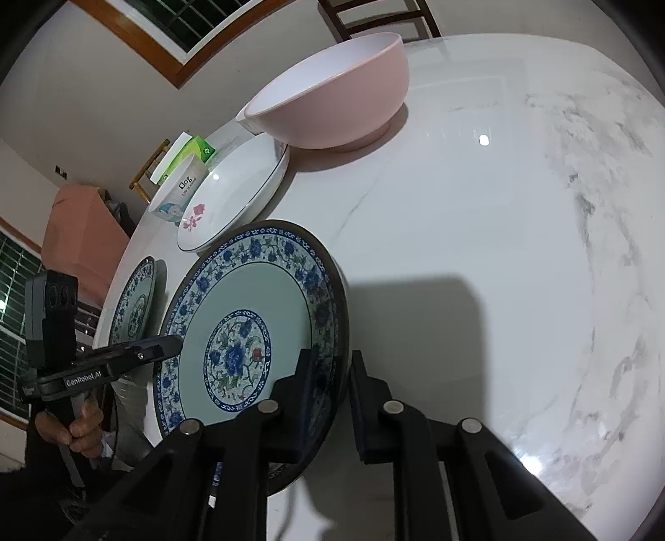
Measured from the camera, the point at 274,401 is 7.8 centimetres away.
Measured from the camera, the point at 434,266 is 12.9 centimetres away.
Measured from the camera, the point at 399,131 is 19.9 centimetres away.
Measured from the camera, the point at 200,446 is 5.5 centimetres away.
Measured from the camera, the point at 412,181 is 16.4 centimetres away.
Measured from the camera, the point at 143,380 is 22.5 centimetres away.
